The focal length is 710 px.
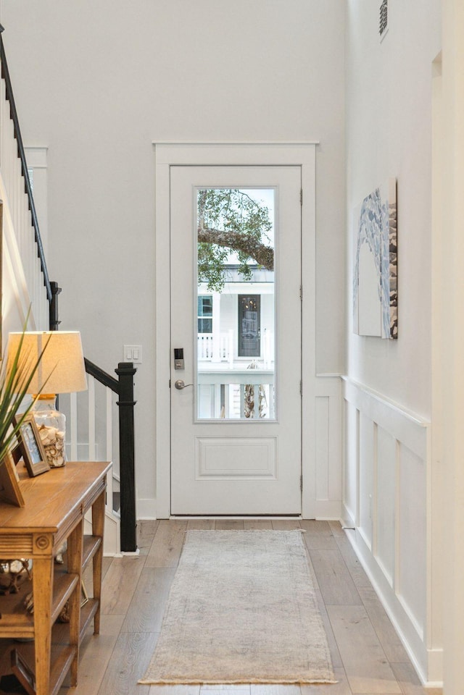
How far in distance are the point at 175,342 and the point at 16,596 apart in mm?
2564

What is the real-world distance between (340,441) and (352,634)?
5.97ft

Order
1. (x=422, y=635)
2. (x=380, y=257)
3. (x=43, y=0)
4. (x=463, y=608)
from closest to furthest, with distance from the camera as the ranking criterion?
1. (x=463, y=608)
2. (x=422, y=635)
3. (x=380, y=257)
4. (x=43, y=0)

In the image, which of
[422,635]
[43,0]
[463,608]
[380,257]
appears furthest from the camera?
[43,0]

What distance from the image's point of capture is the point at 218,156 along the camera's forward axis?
15.2 feet

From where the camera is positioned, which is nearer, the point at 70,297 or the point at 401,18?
the point at 401,18

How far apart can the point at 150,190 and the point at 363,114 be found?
57.3 inches

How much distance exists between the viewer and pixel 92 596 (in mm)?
3295

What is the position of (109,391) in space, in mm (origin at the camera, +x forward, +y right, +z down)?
(3938, -677, 242)

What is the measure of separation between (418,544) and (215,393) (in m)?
2.19

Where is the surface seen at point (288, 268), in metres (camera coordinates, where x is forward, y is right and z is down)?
(4.65, 0.37, -0.52)

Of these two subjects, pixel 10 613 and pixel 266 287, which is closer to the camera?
pixel 10 613

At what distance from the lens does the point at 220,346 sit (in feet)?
15.3

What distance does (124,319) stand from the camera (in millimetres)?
4664

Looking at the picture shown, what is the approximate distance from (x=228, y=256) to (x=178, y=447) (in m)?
1.29

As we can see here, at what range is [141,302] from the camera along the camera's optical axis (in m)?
4.66

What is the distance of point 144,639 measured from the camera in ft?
9.47

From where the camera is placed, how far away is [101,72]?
4602mm

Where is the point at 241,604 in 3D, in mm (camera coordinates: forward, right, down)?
(3246, 41, 1167)

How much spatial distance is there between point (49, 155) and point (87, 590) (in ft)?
8.99

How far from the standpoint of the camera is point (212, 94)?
461cm

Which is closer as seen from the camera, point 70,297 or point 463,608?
point 463,608

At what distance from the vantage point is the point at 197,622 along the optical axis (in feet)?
9.98
